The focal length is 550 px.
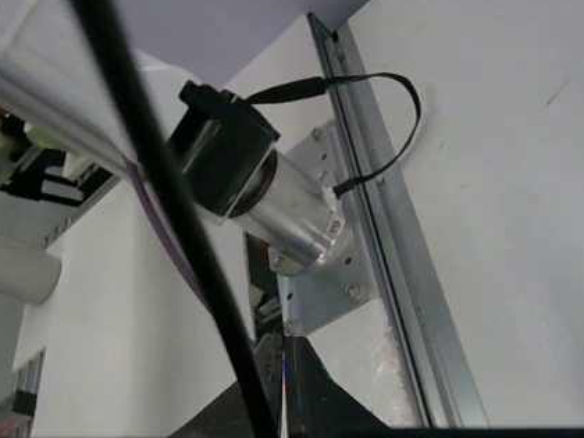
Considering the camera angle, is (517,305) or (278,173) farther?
(278,173)

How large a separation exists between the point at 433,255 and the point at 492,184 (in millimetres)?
62

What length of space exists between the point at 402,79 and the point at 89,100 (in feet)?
0.853

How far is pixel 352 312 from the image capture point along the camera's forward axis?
1.285ft

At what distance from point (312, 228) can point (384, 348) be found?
11.2 cm

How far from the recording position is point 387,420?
0.332m

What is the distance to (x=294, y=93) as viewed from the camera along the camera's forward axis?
39.3 cm

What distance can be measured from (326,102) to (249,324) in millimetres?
222

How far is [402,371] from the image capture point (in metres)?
0.343

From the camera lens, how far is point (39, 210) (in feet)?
6.657

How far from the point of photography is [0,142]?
140.7 cm

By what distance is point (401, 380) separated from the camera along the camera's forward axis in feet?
1.115

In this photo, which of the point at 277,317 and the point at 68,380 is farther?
the point at 68,380

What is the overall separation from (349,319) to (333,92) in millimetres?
239

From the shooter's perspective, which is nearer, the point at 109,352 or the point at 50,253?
the point at 109,352

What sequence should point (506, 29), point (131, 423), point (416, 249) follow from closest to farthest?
point (416, 249) < point (506, 29) < point (131, 423)

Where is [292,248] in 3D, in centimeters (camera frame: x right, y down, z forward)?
(0.1, 2.3, 43.3)

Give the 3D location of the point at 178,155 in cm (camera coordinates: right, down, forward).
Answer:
(-7.2, -4.0, 35.0)

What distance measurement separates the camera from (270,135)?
37.2 cm

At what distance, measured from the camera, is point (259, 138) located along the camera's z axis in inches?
14.43

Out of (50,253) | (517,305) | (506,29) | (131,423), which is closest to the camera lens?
(517,305)

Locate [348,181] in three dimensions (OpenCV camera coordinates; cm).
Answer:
(4.5, -3.0, 44.4)

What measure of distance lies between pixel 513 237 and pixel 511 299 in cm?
4.2
